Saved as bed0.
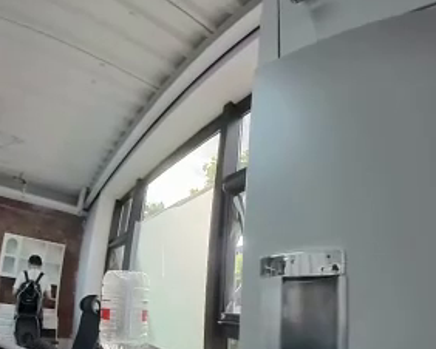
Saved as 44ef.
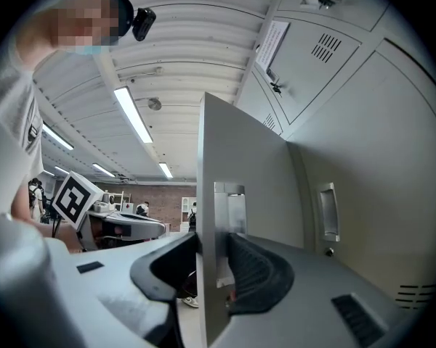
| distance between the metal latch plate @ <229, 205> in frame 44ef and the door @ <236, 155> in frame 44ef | 0.06 meters |
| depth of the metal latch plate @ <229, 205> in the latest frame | 0.11 meters |
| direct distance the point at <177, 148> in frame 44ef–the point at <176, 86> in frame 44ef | 1.71 meters |
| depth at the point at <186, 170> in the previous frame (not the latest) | 2.18 meters |
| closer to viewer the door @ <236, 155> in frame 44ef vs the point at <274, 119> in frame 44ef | the door @ <236, 155> in frame 44ef |
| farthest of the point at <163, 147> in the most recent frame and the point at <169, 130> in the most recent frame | the point at <163, 147> in the most recent frame |
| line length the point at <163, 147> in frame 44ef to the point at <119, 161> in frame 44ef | 2.05 meters |
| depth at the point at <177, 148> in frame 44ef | 2.84 meters |
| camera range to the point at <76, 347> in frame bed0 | 1.60 meters |
